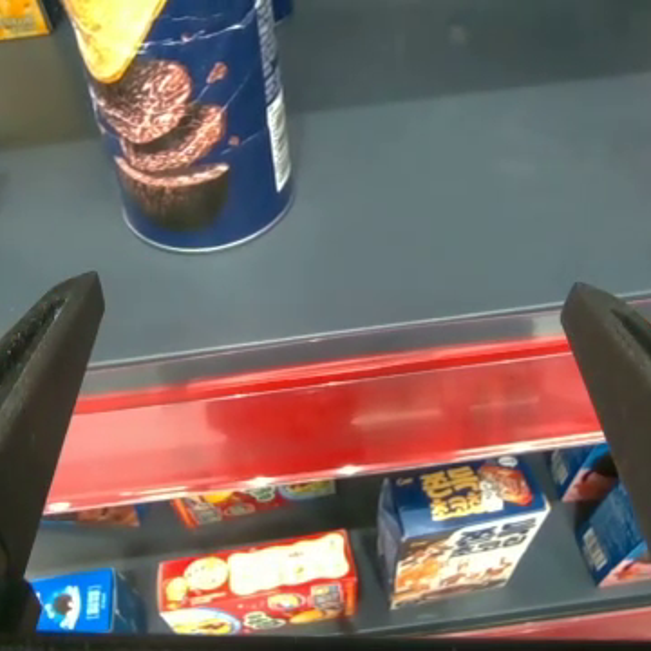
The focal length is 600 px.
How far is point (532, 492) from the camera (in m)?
0.408
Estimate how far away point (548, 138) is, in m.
0.242
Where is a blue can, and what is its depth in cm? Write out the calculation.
Pixel: (198, 127)
Edges: (100, 128), (286, 119)
Span in the image = sqrt((286 - 100)^2 + (128 - 119)^2) = 186 px
Physical span: about 6.1 cm
Depth = focal length * physical span / span in the image = 600 * 6.1 / 186 = 19.7 cm
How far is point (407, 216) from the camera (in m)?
0.219
